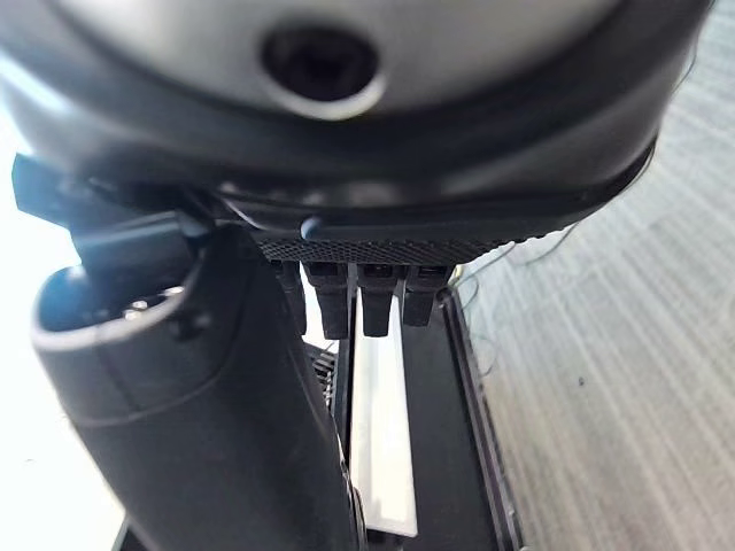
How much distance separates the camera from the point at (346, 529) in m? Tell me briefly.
I'd estimate 0.090 m.
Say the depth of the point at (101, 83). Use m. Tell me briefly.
It's roughly 0.043 m from the lens.
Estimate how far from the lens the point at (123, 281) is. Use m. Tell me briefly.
0.052 m or so.
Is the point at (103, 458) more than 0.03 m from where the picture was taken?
Yep
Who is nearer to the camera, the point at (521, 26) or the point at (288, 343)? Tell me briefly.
The point at (521, 26) is nearer.
